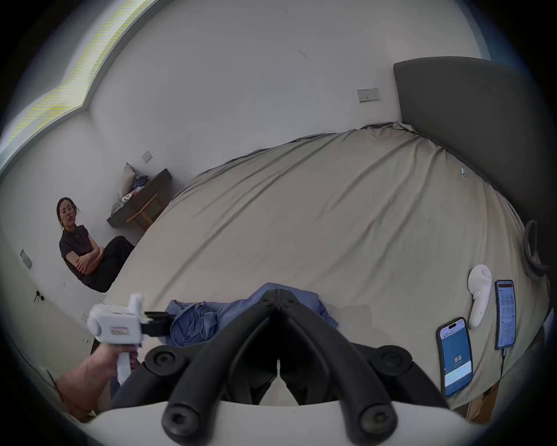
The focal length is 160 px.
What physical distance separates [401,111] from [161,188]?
89.39 inches

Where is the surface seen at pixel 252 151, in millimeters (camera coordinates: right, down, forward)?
(-217, -601, 1290)

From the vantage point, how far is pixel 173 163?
55.63 inches

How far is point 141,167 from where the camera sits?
1439mm

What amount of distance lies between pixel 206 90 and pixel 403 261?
1.540 meters

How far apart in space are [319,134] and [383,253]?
42.65 inches

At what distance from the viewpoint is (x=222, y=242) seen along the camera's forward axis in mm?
549

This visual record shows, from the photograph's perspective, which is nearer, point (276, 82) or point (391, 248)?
point (391, 248)

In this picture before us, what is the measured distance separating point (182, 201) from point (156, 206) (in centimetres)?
64.3

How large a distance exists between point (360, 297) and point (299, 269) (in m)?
0.154

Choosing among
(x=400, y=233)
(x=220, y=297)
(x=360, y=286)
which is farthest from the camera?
(x=220, y=297)

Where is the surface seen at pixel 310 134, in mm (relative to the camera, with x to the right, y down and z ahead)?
(250, -687, 1139)

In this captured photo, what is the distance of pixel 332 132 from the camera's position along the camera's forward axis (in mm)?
1101

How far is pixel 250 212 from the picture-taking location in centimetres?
62.5

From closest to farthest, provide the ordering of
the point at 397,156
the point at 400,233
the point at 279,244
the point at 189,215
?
the point at 400,233 → the point at 279,244 → the point at 397,156 → the point at 189,215

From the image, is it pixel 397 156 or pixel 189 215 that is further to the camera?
pixel 189 215

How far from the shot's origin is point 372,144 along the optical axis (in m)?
0.743

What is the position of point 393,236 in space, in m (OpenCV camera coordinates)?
(0.286, 0.032, 0.346)

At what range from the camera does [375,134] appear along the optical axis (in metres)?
0.852

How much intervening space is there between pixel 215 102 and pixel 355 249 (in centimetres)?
137.3

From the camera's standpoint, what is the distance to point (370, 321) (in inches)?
9.48

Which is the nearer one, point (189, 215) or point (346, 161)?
point (346, 161)

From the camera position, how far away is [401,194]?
0.426 m
